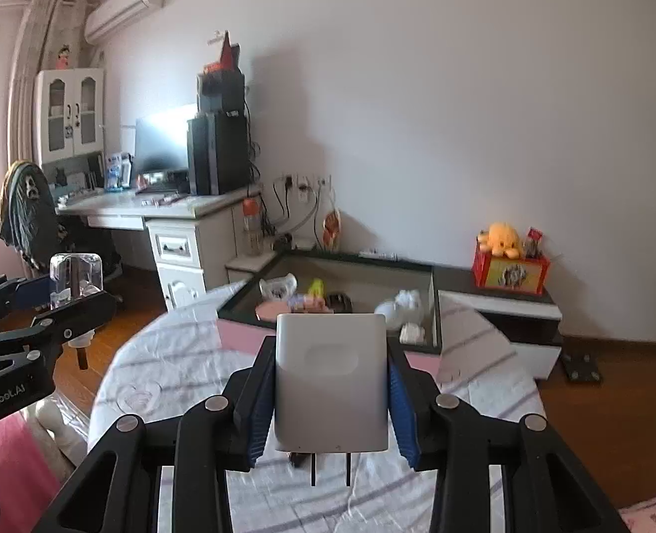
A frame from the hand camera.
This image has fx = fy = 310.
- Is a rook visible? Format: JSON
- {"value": false}
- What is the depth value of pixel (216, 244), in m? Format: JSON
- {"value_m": 1.23}
